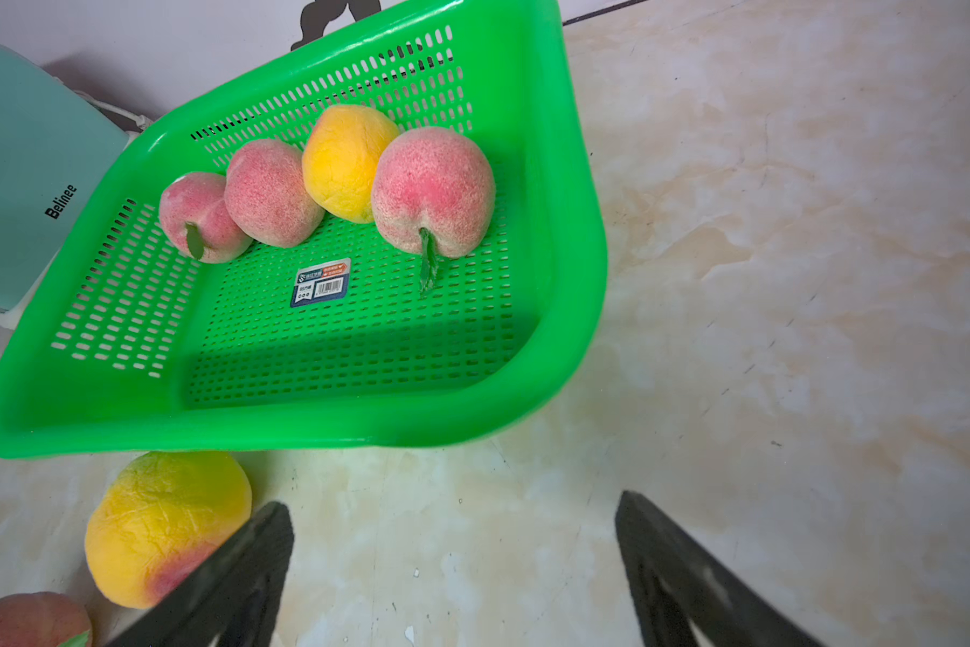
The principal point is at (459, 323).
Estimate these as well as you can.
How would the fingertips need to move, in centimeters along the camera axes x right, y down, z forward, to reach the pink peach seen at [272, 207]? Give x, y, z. (-13.8, -12.6, 18.1)
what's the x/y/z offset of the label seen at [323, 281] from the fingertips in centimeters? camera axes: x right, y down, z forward (-10.9, -7.6, 20.4)
